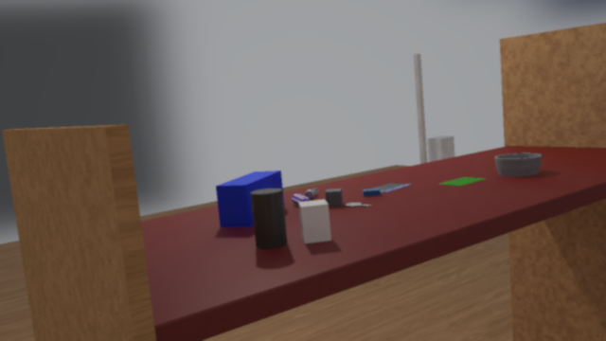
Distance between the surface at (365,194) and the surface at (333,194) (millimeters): 93
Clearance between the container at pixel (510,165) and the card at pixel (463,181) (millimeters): 43
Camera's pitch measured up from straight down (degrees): 83
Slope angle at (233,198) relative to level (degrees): 90
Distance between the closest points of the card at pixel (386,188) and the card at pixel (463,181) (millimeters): 55
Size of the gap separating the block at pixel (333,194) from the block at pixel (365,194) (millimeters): 60
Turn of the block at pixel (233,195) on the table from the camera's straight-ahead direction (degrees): 20
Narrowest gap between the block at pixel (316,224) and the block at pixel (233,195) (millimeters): 127
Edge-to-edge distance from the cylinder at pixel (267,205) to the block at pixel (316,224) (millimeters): 22
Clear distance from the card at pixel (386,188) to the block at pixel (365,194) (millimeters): 16
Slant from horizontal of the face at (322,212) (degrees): 90
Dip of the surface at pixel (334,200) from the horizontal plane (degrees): 90
